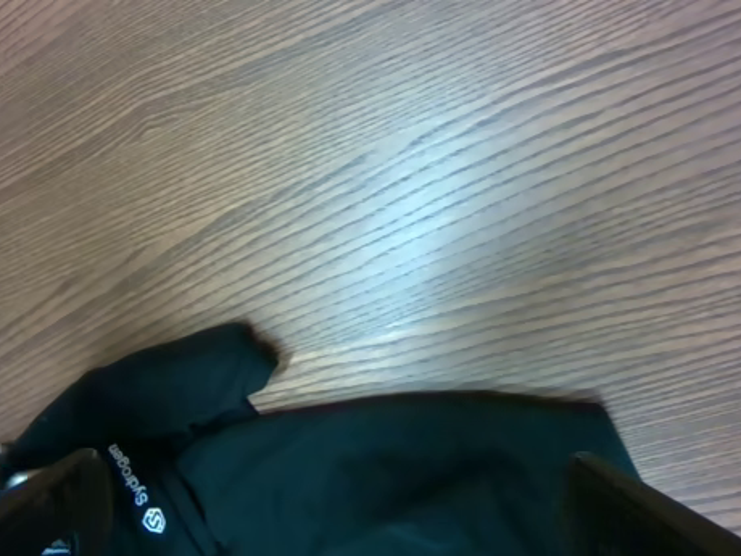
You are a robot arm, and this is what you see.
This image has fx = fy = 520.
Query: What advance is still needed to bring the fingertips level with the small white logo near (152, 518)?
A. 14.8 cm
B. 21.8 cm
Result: B.
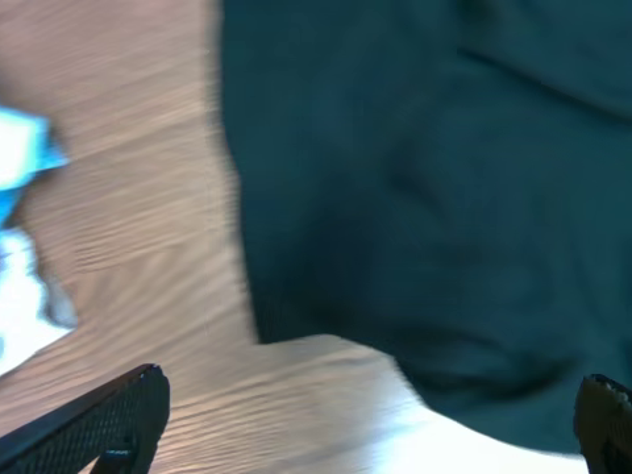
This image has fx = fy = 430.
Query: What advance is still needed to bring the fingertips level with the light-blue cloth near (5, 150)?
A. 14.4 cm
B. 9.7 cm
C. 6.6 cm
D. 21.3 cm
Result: D.
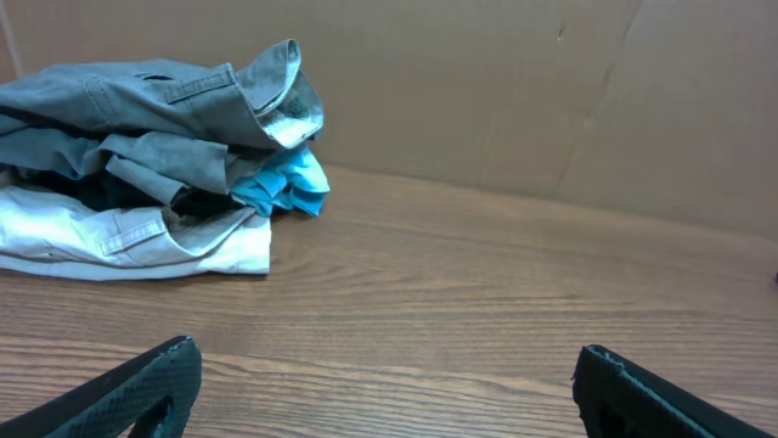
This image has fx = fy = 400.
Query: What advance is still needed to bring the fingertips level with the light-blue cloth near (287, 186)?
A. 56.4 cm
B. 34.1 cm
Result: B.
